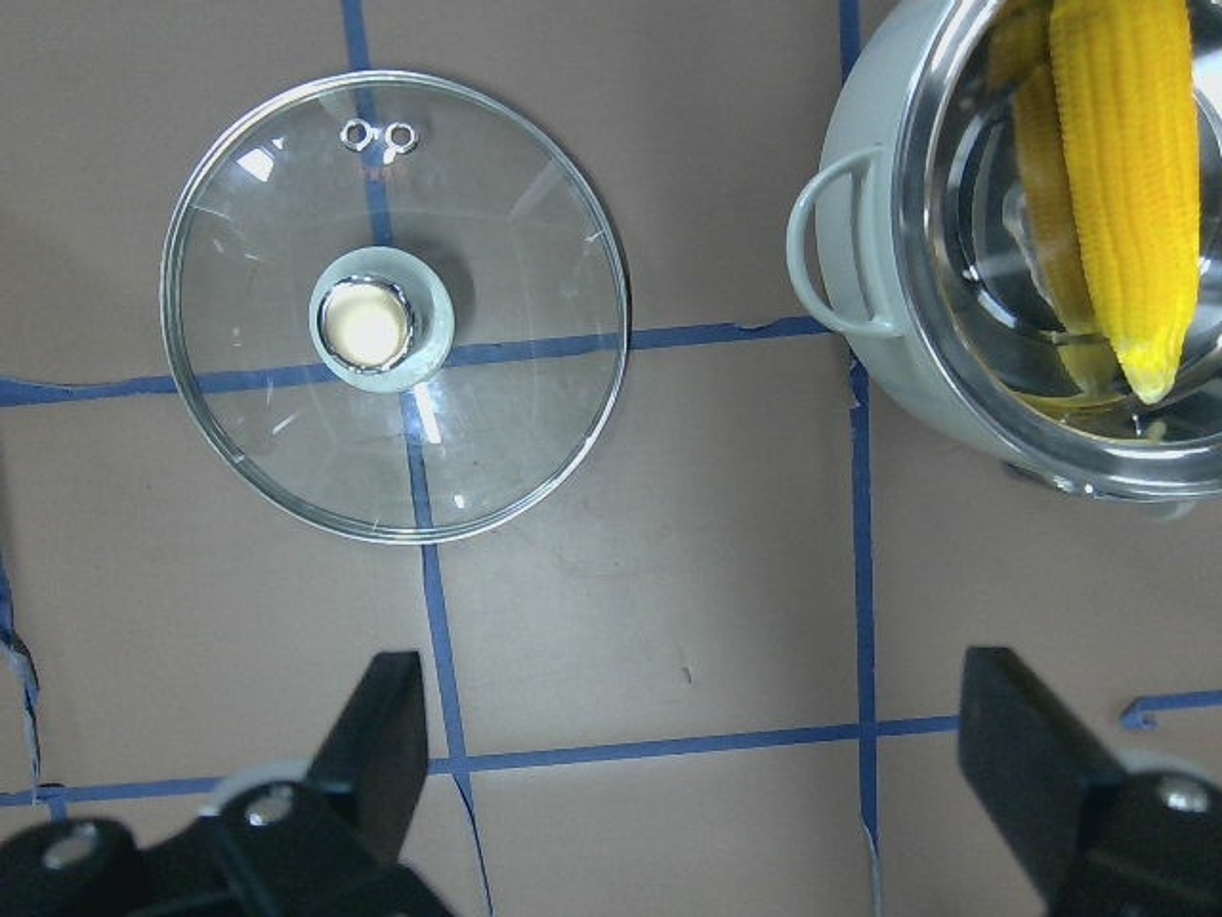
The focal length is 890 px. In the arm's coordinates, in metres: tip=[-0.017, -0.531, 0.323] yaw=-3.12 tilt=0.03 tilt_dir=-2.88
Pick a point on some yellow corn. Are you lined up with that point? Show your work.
Yellow corn: at (1121, 52)
Where the gripper would land: (644, 409)
Offset right in the image ≈ 0.188 m
Offset up in the image ≈ 0.152 m
Image right, in the arm's axes = (cos(yaw), sin(yaw)) = (cos(-3.12), sin(-3.12)) = (-1.000, -0.022)
Image up, in the arm's axes = (-sin(yaw), cos(yaw)) = (0.022, -1.000)
Move = offset right × image right + offset up × image up = 0.188 × (-1.000, -0.022) + 0.152 × (0.022, -1.000) = (-0.185, -0.156) m
New position = tip + move = (-0.017, -0.531) + (-0.185, -0.156) = (-0.202, -0.687) m
Length of the move = √((-0.185)² + (-0.156)²) = 0.242 m
Lined up (within 0.02 m)? 0.242 ≥ 0.02, so no
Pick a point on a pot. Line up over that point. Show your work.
Pot: at (913, 201)
Where the gripper would land: (644, 409)
Offset right in the image ≈ 0.097 m
Offset up in the image ≈ 0.094 m
Image right, in the arm's axes = (cos(yaw), sin(yaw)) = (cos(-3.12), sin(-3.12)) = (-1.000, -0.022)
Image up, in the arm's axes = (-sin(yaw), cos(yaw)) = (0.022, -1.000)
Move = offset right × image right + offset up × image up = 0.097 × (-1.000, -0.022) + 0.094 × (0.022, -1.000) = (-0.095, -0.096) m
New position = tip + move = (-0.017, -0.531) + (-0.095, -0.096) = (-0.112, -0.627) m
Length of the move = √((-0.095)² + (-0.096)²) = 0.135 m
Already lined up (within 0.02 m)? 0.135 ≥ 0.02, so no
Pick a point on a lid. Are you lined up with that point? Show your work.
Lid: at (396, 281)
Where the gripper would land: (644, 409)
Offset right in the image ≈ -0.114 m
Offset up in the image ≈ 0.069 m
Image right, in the arm's axes = (cos(yaw), sin(yaw)) = (cos(-3.12), sin(-3.12)) = (-1.000, -0.022)
Image up, in the arm's axes = (-sin(yaw), cos(yaw)) = (0.022, -1.000)
Move = offset right × image right + offset up × image up = -0.114 × (-1.000, -0.022) + 0.069 × (0.022, -1.000) = (0.116, -0.066) m
New position = tip + move = (-0.017, -0.531) + (0.116, -0.066) = (0.099, -0.597) m
Length of the move = √(0.116² + (-0.066)²) = 0.133 m
Lined up (within 0.02 m)? 0.133 ≥ 0.02, so no
